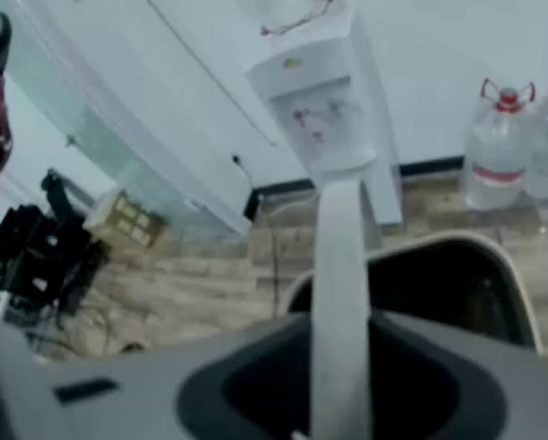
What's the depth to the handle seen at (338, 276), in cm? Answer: Looks like 10.8 cm.
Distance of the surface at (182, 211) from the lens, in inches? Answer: Looks like 57.0 in.
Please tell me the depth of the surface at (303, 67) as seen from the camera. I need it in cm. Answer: 50.2 cm or so.
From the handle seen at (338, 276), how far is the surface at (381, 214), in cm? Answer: About 90.8 cm.
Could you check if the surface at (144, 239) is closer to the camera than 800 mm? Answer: No.
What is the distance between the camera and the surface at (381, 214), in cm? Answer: Estimated at 91.8 cm.
